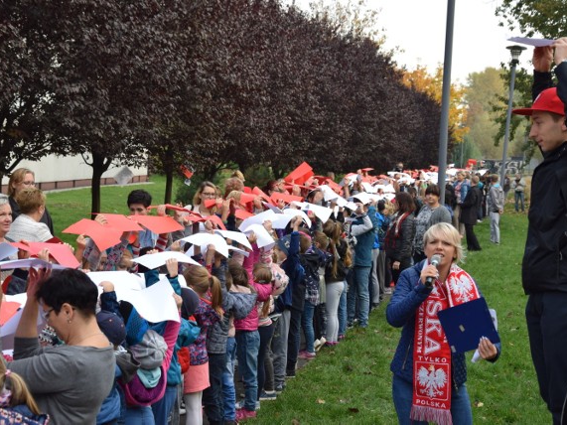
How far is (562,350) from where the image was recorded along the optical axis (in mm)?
4006

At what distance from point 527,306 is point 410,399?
4.62ft

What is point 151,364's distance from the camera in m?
5.32

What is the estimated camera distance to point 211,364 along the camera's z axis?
7.30m

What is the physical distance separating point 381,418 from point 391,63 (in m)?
43.7

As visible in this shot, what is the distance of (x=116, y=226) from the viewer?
665 cm

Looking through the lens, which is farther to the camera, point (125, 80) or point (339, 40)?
point (339, 40)

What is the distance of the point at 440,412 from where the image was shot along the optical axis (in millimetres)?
5298

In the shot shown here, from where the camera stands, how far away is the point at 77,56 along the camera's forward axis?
12.8 m

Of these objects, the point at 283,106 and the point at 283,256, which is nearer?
the point at 283,256

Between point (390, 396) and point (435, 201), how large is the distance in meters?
4.78

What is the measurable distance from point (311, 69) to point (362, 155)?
10.8m

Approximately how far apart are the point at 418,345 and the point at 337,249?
5774mm

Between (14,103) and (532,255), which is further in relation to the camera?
(14,103)

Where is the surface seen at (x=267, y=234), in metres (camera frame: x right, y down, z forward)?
(-0.16, 0.22, 8.28)

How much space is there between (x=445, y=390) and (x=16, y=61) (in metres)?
8.36

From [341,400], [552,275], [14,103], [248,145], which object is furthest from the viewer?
[248,145]

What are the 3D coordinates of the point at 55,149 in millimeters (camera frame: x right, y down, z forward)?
(-4047, -1118, 14957)

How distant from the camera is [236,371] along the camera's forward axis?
32.5ft

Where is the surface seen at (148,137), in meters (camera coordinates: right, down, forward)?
(-2.37, -1.32, 14.84)

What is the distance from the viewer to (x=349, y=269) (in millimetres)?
11594

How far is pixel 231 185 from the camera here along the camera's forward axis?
1030cm

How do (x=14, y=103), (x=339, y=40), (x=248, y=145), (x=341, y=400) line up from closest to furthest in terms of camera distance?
(x=341, y=400) < (x=14, y=103) < (x=248, y=145) < (x=339, y=40)
